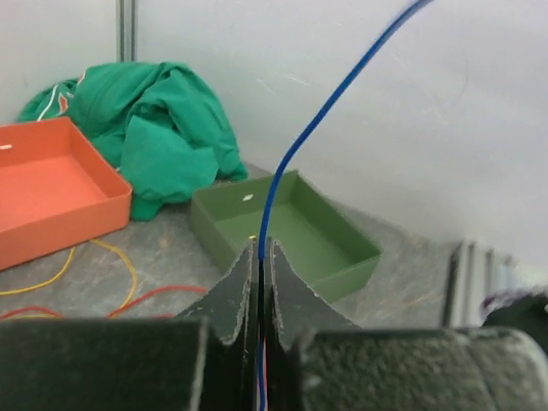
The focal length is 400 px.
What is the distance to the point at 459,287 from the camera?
1.982 feet

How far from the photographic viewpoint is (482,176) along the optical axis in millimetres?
626

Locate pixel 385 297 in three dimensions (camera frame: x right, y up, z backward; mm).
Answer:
(154, -126, -555)

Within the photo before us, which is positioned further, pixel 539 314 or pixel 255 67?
pixel 255 67

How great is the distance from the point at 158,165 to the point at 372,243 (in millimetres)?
303

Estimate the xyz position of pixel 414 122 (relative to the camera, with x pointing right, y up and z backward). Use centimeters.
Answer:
(22.2, 13.2, -63.2)

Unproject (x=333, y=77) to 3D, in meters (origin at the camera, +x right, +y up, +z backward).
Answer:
(0.098, 0.210, -0.654)

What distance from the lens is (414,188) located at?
0.681 m

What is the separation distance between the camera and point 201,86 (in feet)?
2.054

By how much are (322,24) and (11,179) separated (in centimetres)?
51.7

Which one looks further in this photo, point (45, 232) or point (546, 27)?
point (546, 27)

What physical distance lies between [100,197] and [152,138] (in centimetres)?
12.4

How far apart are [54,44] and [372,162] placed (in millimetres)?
574

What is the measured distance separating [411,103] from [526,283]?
34.4 cm

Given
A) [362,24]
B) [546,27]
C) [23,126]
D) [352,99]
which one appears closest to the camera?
[546,27]

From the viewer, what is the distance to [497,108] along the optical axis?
0.573 metres

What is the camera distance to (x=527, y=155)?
585 millimetres

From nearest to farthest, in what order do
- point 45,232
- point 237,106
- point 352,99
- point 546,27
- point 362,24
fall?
point 45,232 → point 546,27 → point 362,24 → point 352,99 → point 237,106

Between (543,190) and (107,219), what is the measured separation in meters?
0.622

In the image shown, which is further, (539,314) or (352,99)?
(352,99)

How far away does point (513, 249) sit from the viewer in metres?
0.660

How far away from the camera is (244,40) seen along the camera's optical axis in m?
0.692

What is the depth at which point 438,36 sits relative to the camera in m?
0.563
